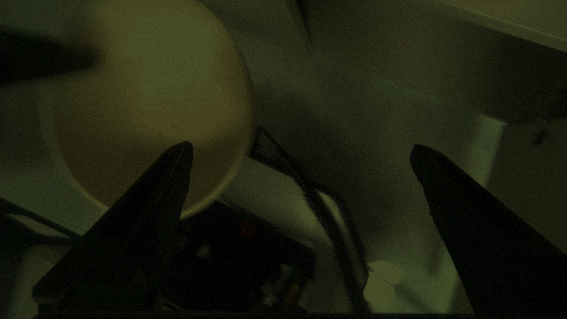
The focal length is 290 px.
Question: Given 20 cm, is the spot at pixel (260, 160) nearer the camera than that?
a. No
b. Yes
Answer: a

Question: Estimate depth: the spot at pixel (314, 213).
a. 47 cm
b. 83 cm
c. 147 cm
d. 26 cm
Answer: a

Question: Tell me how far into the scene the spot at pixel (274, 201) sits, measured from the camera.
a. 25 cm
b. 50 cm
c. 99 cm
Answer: b

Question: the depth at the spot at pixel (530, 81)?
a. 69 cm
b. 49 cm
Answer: b

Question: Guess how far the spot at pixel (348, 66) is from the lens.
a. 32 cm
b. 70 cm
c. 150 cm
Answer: b

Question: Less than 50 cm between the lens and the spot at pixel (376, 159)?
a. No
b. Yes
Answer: a

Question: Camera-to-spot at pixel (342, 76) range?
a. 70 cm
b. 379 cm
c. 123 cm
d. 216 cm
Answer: a

